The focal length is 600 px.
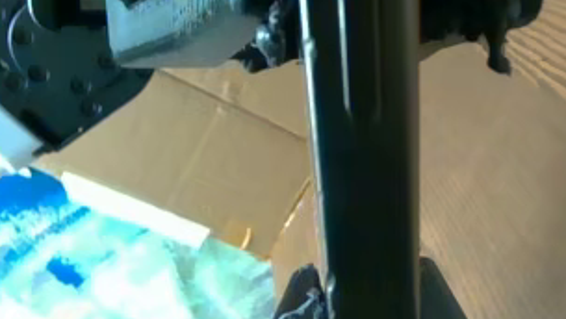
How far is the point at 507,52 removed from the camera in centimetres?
59.1

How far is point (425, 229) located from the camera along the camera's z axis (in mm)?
603

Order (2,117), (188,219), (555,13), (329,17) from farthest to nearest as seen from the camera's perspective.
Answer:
(188,219) → (555,13) → (2,117) → (329,17)

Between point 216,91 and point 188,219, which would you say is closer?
point 216,91

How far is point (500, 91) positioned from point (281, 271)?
1.619 feet

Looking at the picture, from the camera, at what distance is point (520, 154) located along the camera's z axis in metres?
0.505

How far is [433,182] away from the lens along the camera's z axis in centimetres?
62.6

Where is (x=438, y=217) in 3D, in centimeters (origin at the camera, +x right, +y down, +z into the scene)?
(15.4, 5.7, 58.8)

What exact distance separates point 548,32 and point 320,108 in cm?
55.2

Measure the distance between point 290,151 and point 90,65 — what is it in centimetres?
75.6

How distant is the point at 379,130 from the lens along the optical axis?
0.057m

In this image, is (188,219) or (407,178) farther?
(188,219)

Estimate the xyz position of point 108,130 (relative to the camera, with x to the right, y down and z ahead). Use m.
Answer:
(-0.252, -0.045, 0.916)

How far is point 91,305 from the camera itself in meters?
1.036

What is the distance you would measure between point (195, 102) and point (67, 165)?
8.20 inches

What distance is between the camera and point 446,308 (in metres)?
0.072

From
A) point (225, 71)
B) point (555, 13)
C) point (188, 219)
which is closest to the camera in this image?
point (555, 13)

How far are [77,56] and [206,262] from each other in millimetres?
849

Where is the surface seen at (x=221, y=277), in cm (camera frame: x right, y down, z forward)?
(-9.7, 19.2, 104.4)

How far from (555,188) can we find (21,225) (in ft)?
2.604

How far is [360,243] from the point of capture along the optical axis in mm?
62

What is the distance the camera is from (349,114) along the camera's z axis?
57 millimetres

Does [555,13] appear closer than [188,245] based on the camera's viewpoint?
Yes
